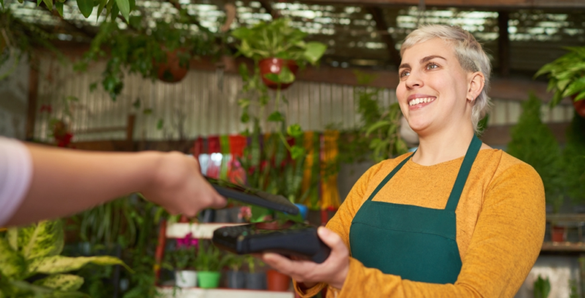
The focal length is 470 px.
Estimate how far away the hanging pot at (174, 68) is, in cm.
411.7
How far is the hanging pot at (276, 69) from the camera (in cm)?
346.7
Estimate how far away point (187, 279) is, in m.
3.912
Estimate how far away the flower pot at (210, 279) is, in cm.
387.7
